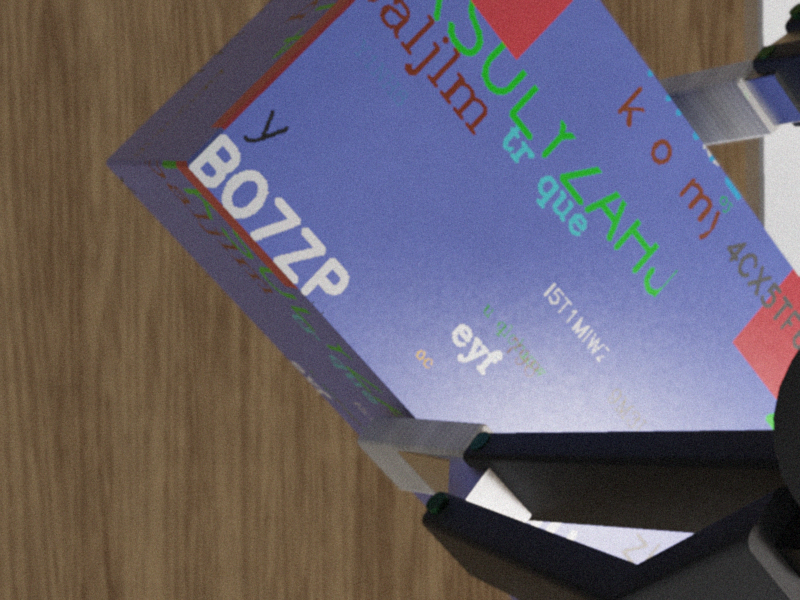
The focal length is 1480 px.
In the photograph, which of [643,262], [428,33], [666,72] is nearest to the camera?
[428,33]

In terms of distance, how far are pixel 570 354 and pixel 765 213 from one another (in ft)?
1.185

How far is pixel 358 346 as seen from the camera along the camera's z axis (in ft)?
1.002

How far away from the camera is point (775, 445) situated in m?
0.209

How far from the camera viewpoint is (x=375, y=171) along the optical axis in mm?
303

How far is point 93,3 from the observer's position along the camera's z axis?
1.591 m

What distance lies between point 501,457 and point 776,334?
0.357 ft

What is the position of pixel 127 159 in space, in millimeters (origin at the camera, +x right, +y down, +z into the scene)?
(-59, -31, 323)

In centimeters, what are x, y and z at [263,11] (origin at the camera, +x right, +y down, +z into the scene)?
(-3.2, -6.8, 34.7)

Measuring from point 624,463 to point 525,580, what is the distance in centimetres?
2.6

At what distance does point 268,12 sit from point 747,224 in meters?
0.122

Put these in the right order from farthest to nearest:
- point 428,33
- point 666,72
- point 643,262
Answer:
point 666,72 > point 643,262 > point 428,33

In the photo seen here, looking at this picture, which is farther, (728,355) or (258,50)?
(728,355)

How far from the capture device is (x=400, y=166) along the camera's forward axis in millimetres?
306

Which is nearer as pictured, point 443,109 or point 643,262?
point 443,109

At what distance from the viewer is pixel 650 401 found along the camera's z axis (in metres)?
0.340

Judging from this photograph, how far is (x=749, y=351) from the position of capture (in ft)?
1.152

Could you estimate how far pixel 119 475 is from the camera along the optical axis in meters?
1.620

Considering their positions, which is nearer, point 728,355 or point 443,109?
point 443,109

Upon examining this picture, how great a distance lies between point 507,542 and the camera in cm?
25.4

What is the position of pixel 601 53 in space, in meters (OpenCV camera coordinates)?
(0.044, -0.054, 0.325)

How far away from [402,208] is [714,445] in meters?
0.097

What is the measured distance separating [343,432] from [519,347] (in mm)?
1305
